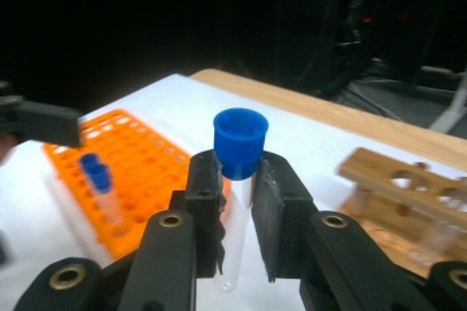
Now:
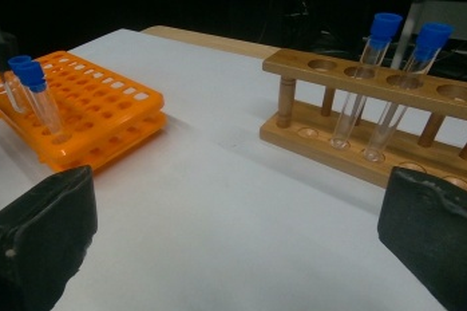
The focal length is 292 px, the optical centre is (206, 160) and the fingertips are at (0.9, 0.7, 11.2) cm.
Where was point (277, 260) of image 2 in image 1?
out of view
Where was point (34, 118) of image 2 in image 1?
[94, 198]
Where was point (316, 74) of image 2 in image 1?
[403, 195]
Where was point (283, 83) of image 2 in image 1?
[359, 189]
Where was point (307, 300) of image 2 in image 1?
out of view
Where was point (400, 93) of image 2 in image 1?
out of view
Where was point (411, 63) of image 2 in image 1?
out of view
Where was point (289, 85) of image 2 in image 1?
[366, 191]
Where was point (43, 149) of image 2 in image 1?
[102, 234]
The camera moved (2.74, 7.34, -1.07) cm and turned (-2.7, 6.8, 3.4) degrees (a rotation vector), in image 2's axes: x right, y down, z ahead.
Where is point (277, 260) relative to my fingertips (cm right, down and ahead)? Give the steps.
Match in image 1: out of view, so can't triangulate
Depth ~ 20.4 cm
Right of the camera = (x - centre x) * depth / focal length = (277 - 206) * 20.4 / 292 = 5.0 cm
Down from the camera = (y - centre y) * depth / focal length = (260 - 160) * 20.4 / 292 = 7.0 cm
From the fingertips = (right, down, depth) - fingertips = (5.0, 7.0, 20.4) - (0.9, 0.7, 11.2) = (4.1, 6.3, 9.2) cm
Between the fingers? no
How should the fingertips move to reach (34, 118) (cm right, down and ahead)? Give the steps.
Match in image 1: (94, 198)
Lens distortion: small
Corrected for the turn = (94, 198) rotated by (2.7, -6.8, -3.4) degrees = (55, 194)
Disparity in y = 194 - 118 = 76 px
Pixels from centre = 194 - 160 = 34 px
Depth = (focal length * move down - pixels from centre * move ahead) / disparity = (292 * 7.34 - 34 * (-1.07)) / 76 = (2143.28 - (-36.38)) / 76 = 2179.66 / 76 = 28.7 cm
Right of the camera ~ -17.1 cm
Down from the camera ~ -4.1 cm
From the fingertips = (right, down, depth) - fingertips = (-17.1, -4.1, 28.7) - (0.9, 0.7, 11.2) = (-18.0, -4.8, 17.5) cm
Between the fingers? no
